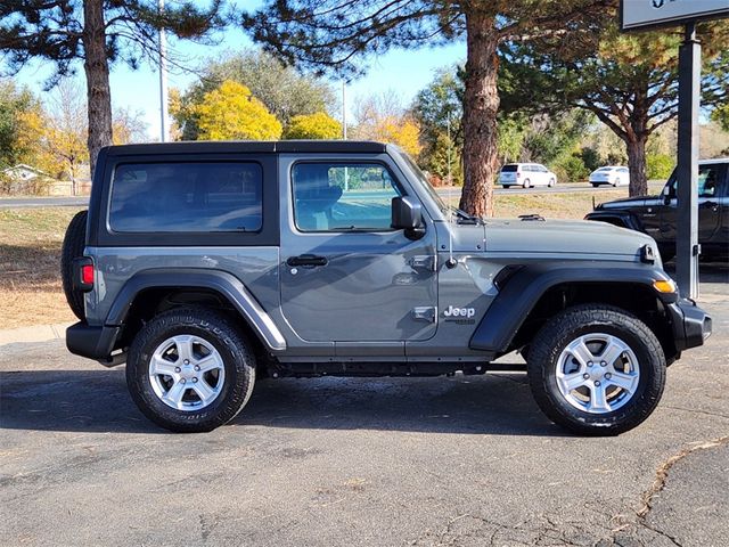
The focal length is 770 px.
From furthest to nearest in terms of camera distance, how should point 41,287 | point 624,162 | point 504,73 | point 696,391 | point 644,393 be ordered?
1. point 624,162
2. point 504,73
3. point 41,287
4. point 696,391
5. point 644,393

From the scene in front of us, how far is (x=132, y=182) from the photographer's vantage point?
551 cm

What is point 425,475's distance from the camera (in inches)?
178

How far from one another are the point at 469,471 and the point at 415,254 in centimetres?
151

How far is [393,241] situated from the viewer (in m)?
5.30

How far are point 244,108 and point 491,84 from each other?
33.6 meters

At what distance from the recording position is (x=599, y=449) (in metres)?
4.92

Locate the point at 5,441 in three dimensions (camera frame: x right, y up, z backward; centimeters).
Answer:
(-252, -118, -539)

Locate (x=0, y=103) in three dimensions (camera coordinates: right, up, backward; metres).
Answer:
(-21.18, 9.91, -44.84)

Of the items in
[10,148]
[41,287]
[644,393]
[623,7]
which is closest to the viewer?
[644,393]

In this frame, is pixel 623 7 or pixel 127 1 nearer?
pixel 623 7

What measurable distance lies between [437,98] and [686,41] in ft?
140

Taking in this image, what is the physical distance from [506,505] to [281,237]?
2355 millimetres

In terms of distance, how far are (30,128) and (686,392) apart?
56.5 meters

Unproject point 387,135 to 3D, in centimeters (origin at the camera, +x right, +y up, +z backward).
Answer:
(164, 973, -5419)

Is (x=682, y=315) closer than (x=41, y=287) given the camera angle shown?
Yes

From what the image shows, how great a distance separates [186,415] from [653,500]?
3071 millimetres

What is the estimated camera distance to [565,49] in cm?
1528

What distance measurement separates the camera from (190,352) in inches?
213

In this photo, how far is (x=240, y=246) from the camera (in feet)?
17.6

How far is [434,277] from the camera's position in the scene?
5.29 m

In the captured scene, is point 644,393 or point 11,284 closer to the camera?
point 644,393

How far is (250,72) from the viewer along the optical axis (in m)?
57.8
